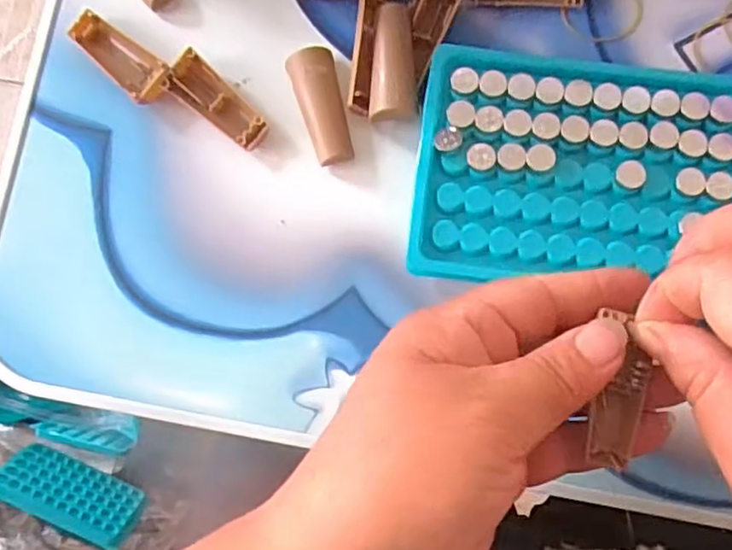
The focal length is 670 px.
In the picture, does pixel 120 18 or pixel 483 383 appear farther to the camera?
pixel 120 18

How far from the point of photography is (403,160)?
0.949ft

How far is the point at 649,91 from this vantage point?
0.883ft

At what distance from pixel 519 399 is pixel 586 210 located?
0.112m

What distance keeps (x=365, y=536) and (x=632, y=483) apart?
0.464ft

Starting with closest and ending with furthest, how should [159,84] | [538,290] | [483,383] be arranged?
[483,383] → [538,290] → [159,84]

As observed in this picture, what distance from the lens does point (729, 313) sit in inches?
6.76

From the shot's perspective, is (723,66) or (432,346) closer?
(432,346)

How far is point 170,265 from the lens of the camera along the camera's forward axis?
0.946ft

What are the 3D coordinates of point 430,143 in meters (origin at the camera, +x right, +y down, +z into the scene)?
(0.026, -0.053, 0.271)

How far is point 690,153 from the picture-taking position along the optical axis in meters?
0.263

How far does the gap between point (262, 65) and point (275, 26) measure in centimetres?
2.0

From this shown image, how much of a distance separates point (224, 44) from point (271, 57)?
2.2 cm

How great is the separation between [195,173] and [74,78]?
0.072m

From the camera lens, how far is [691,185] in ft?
0.856

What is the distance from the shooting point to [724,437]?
0.607 feet

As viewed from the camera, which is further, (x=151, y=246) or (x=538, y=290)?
(x=151, y=246)

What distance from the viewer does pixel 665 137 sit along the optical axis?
26.5cm

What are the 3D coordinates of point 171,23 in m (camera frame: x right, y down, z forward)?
(-0.089, -0.114, 0.303)

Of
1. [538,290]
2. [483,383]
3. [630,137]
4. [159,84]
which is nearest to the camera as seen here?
[483,383]

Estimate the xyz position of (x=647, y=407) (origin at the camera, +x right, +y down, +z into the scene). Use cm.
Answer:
(9.5, 4.5, 22.3)

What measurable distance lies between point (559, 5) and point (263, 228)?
164 millimetres

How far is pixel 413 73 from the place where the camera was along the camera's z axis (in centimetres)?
28.5
